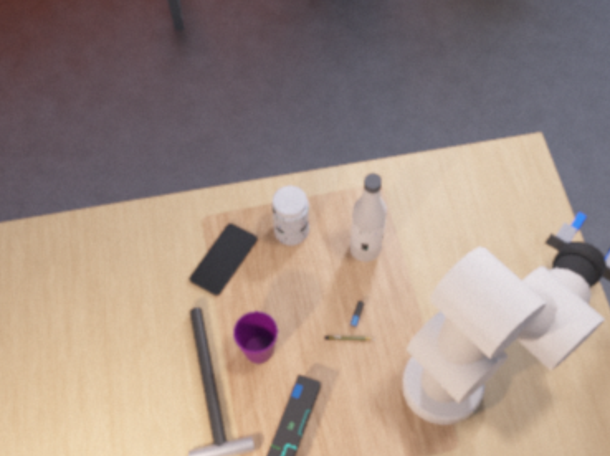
> What's the as-the-crow-flies distance from the hammer at pixel <212, 402> to the jar at pixel <290, 215>?
I'd say 1.2 feet.
> Quick one: depth of the cup at pixel <257, 336>?
Roughly 4.5 feet.
> Depth check: is the jar at pixel <290, 215> in front of the point at <263, 157> from the camera's point of view?
Yes.
> Can you tell if the point at <268, 356> is closer to the camera than the point at <354, 189>?
Yes.
> Could you check which is nearer to the camera, the phone at pixel <223, 260> or the point at <458, 394>?
Should be the point at <458, 394>.
